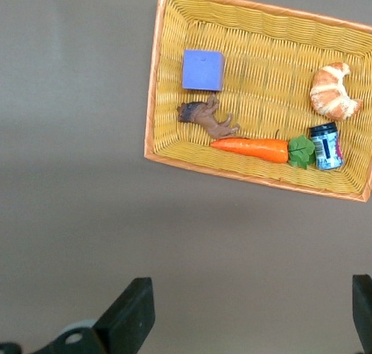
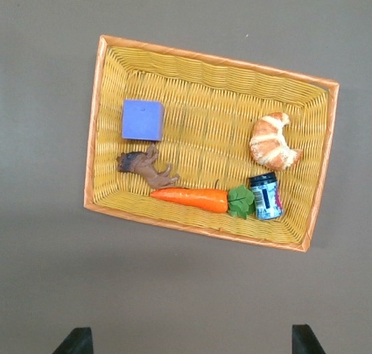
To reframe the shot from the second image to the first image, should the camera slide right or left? left
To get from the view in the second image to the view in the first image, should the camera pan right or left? left
